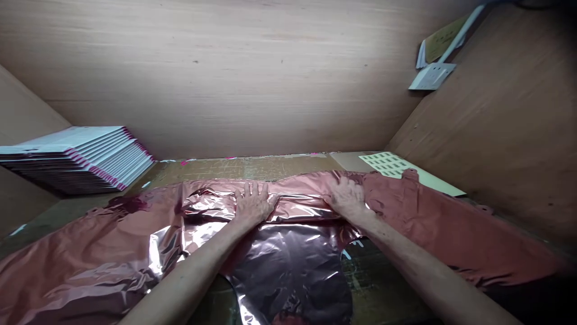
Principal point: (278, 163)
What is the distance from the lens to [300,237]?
1.037ft

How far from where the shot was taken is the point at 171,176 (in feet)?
1.626

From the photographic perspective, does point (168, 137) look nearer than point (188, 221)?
No

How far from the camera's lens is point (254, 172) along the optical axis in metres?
0.524

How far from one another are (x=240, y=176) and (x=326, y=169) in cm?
32.3

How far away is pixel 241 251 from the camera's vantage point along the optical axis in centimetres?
28.4

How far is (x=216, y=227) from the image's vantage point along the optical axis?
33.3 centimetres

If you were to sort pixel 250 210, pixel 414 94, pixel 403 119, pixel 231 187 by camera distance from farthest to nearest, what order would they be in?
pixel 403 119
pixel 414 94
pixel 231 187
pixel 250 210

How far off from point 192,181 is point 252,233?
1.022 feet

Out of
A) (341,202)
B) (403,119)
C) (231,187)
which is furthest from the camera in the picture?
(403,119)

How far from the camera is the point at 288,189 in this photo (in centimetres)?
45.1

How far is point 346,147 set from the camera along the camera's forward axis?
0.674 meters

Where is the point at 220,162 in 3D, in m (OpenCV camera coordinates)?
(-0.233, -0.005, 0.569)

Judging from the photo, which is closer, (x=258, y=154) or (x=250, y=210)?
(x=250, y=210)

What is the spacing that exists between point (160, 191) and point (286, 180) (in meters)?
0.391

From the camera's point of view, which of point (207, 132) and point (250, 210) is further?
point (207, 132)

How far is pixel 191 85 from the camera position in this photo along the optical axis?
41.9 cm

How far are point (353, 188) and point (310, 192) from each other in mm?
139

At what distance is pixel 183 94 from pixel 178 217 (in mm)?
461

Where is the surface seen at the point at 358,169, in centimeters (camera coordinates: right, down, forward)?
(55.3, 5.8, 98.5)

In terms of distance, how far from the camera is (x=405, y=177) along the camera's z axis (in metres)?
0.515

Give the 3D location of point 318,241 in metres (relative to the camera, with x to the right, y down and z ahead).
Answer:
(0.086, 0.225, 0.308)

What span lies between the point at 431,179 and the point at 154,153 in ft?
3.365
